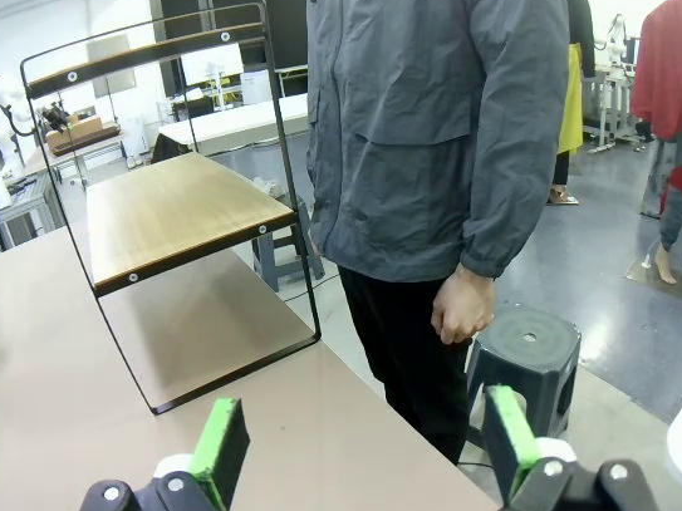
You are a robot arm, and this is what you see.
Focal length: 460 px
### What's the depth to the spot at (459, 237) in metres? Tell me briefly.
Somewhere near 0.62 m.

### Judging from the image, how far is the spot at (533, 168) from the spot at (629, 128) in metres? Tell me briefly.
Looks like 4.24 m.

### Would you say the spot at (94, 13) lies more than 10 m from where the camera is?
No.

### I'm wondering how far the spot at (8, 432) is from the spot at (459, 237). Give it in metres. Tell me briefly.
About 0.66 m.

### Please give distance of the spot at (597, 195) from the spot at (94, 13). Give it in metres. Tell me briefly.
About 6.28 m.

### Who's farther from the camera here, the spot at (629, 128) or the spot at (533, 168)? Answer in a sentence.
The spot at (629, 128) is more distant.

